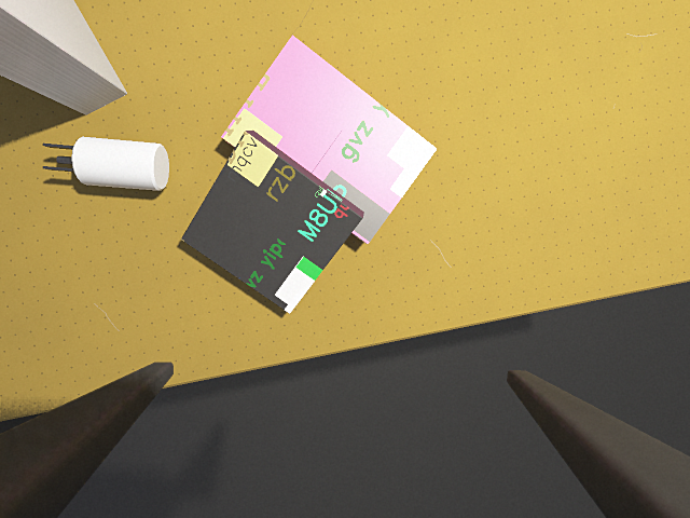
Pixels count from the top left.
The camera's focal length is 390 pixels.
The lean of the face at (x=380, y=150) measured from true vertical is 90 degrees.
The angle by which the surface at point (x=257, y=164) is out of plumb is 73 degrees.
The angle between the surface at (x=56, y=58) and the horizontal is 90 degrees.
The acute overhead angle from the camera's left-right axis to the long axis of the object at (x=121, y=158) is 4 degrees.
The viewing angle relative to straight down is 7 degrees.
